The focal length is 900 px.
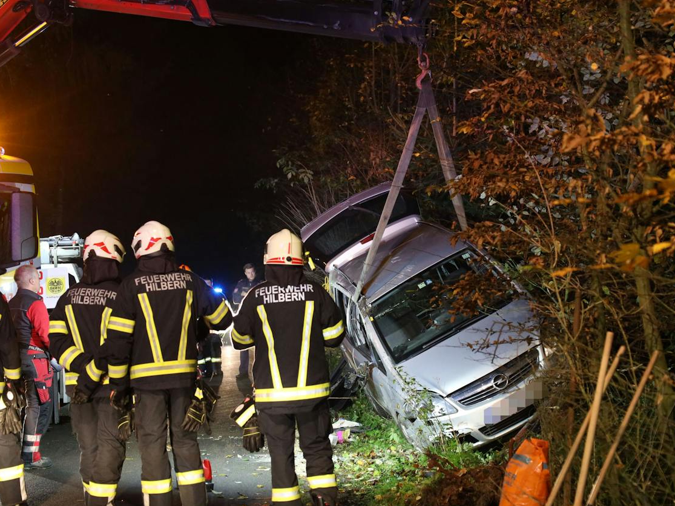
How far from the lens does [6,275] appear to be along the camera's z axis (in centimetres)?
962

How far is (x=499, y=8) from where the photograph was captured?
621 centimetres

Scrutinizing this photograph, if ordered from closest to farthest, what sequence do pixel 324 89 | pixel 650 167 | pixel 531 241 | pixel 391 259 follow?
pixel 650 167, pixel 531 241, pixel 391 259, pixel 324 89

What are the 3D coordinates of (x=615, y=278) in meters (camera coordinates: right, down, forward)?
(1.71, 0.16, 5.51)

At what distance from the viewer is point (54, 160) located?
2605 centimetres

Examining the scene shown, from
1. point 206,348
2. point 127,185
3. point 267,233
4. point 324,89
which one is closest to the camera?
point 206,348

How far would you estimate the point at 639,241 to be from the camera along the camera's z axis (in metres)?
4.97

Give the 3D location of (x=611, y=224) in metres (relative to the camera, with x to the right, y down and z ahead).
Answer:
(1.62, -0.17, 5.31)

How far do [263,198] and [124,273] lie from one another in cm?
687

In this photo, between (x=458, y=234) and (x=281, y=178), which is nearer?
(x=458, y=234)

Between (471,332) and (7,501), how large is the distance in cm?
448

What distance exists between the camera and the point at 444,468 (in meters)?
6.49

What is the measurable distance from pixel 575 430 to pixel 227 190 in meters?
30.8

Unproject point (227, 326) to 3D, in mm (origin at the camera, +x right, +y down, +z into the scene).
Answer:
(-830, 555, 6814)

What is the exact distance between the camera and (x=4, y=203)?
378 inches

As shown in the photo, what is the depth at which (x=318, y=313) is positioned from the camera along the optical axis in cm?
646

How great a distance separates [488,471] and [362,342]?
311 cm

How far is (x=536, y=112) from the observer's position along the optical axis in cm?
610

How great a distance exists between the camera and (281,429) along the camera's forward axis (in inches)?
248

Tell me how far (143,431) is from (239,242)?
100 ft

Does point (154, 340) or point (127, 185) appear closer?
point (154, 340)

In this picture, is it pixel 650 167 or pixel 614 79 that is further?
pixel 614 79

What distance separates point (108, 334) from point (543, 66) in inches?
141
